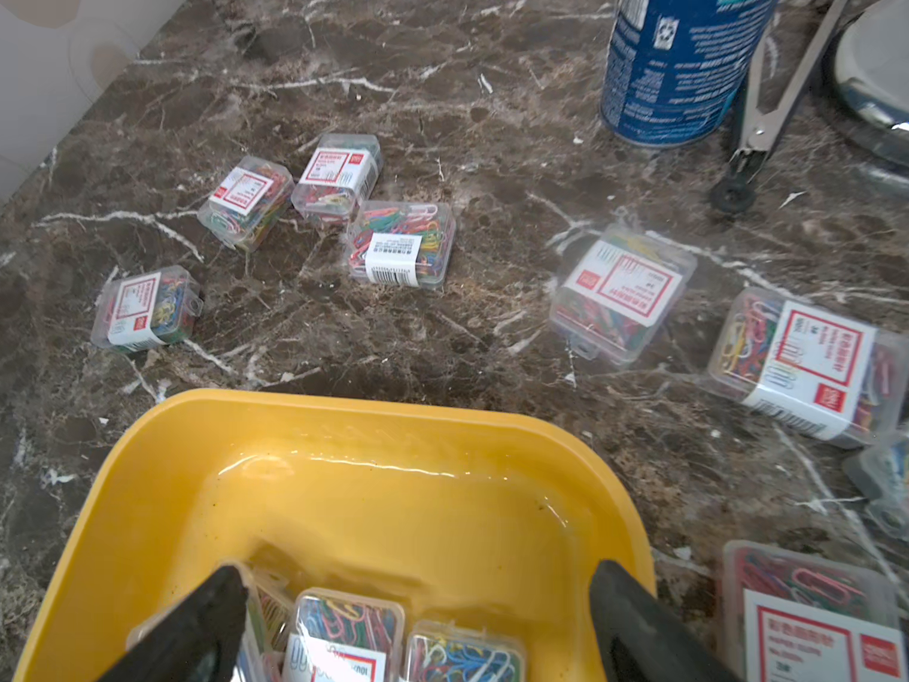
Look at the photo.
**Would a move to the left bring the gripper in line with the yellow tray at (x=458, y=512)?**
no

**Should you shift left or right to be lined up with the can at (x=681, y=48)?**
Pretty sure it's right.

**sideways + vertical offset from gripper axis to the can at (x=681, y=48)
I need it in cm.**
You'd move 14.7 cm right and 13.2 cm up.

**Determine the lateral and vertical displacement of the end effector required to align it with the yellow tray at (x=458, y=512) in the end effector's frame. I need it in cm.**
Shift 2.0 cm right and 7.7 cm down.

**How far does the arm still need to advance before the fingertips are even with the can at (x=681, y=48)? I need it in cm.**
Roughly 21.5 cm.

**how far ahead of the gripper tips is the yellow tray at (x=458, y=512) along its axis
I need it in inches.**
The yellow tray at (x=458, y=512) is 3.7 in ahead.

